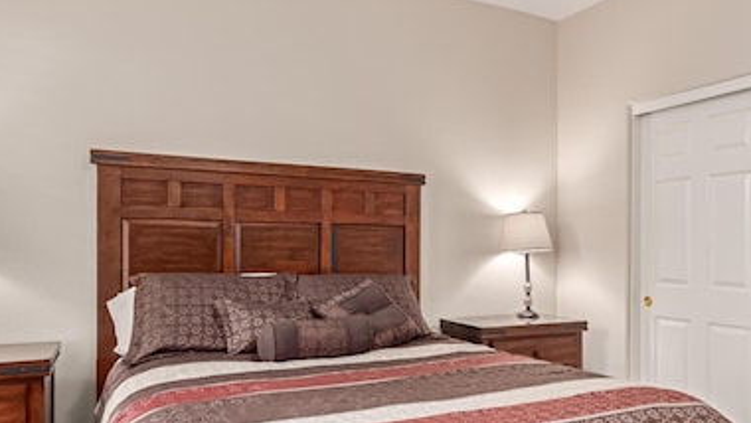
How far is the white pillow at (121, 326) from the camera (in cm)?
279.3
